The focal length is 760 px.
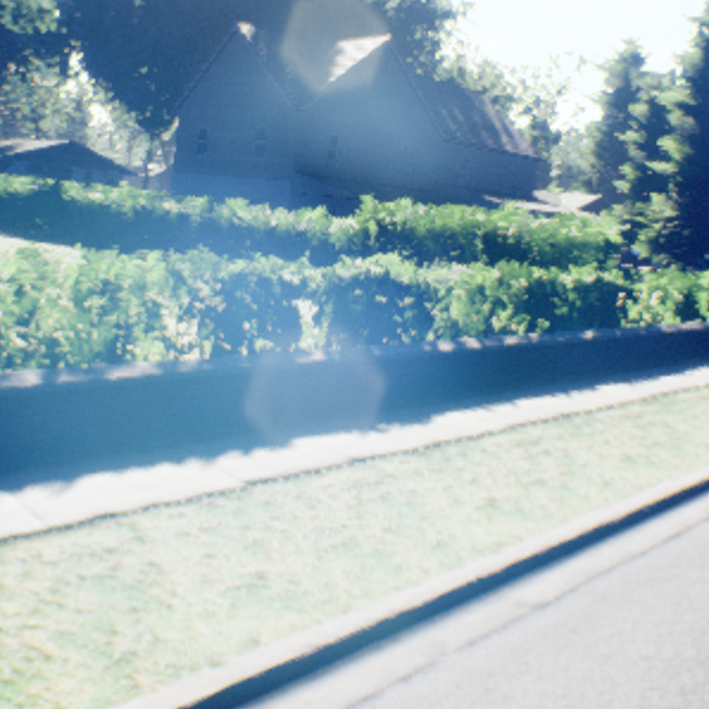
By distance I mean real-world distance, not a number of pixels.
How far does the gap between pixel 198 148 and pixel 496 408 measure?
106ft

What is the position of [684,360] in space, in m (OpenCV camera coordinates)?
(6.92, -0.05, 16.73)

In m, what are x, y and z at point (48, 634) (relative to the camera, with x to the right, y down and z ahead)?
(-1.67, 1.45, 4.50)

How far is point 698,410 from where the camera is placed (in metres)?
12.0

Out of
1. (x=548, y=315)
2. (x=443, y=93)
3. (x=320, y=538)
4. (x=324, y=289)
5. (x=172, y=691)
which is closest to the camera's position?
(x=172, y=691)

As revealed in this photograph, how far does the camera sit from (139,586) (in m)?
5.09

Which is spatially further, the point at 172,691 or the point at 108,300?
the point at 108,300

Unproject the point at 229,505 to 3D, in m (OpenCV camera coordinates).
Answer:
(-1.02, 1.13, 6.47)

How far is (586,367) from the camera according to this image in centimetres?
1384

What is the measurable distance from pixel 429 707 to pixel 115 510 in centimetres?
281

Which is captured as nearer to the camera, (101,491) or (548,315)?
(101,491)

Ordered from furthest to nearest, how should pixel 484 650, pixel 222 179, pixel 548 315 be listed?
pixel 222 179, pixel 548 315, pixel 484 650

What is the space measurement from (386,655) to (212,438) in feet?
11.8

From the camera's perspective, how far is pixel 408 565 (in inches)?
230

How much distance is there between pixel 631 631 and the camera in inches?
220

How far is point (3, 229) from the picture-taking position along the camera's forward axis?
3328 cm

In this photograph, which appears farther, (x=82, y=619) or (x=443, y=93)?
(x=443, y=93)

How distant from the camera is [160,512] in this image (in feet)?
20.3

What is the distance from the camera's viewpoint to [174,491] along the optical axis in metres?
6.63

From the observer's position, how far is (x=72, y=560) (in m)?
5.30

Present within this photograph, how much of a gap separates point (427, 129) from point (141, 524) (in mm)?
36554

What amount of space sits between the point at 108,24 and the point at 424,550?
49.8m

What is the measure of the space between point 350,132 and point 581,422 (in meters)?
27.9
